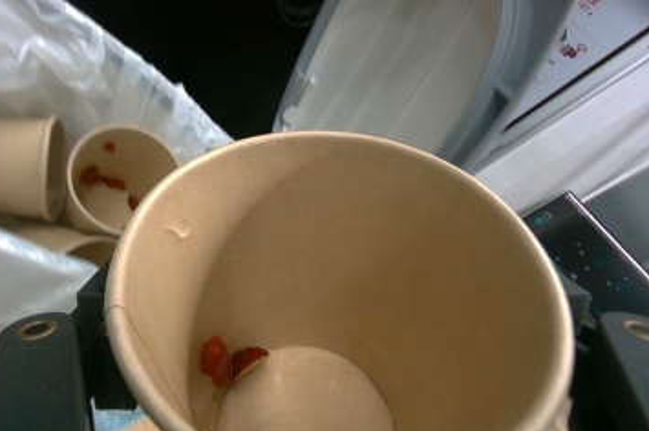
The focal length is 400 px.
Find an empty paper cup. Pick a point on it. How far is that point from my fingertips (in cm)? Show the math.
Where the fingertips would meet: at (308, 242), depth: about 11.2 cm
Empty paper cup: at (329, 302), depth: about 13.7 cm
Ahead = object depth - fingertip depth = 13.7 - 11.2 = 2.5 cm
Right of the fingertips: about 1.0 cm
Down from the fingertips: about 2.2 cm
Distance = sqrt(ahead^2 + right^2 + down^2) = sqrt(2.5^2 + 1.0^2 + 2.2^2) = 3.5 cm
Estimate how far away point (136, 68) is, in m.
0.27
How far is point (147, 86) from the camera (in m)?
0.28
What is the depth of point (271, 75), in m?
1.50
